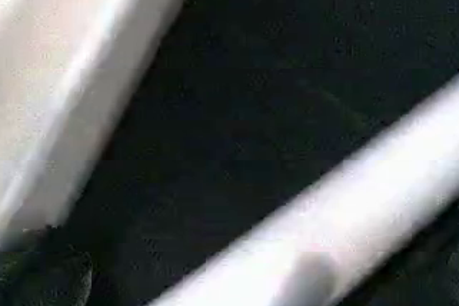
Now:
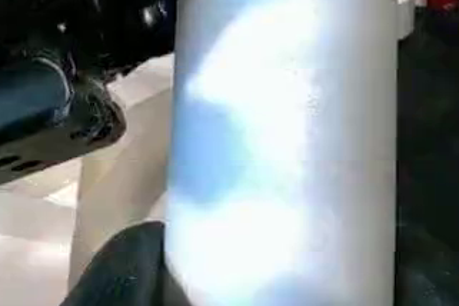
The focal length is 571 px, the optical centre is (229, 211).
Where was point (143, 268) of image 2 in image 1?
on the gripper
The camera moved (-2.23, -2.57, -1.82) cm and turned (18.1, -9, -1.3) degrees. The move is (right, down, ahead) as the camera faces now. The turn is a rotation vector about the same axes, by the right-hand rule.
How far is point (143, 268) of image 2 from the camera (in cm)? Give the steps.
In image 1: it moves with the camera, so can't triangulate
Estimated depth ≈ 9.1 cm
